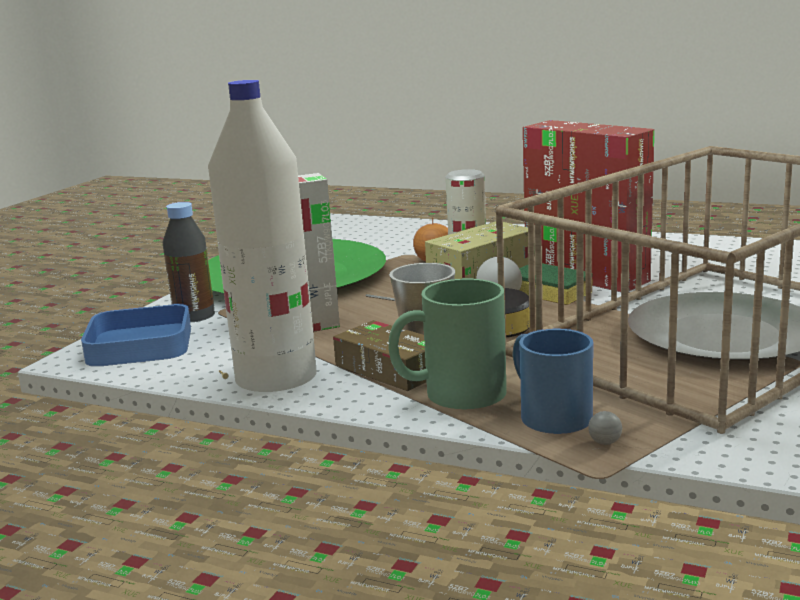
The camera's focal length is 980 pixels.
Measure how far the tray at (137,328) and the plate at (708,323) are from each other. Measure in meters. 0.68
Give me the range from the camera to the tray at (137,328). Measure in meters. 1.21
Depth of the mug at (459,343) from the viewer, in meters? 0.92
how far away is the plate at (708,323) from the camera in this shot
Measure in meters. 1.10
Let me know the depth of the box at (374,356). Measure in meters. 1.01
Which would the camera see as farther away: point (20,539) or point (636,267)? point (20,539)
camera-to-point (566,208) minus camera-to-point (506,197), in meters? -4.46
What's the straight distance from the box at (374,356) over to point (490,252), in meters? 0.31
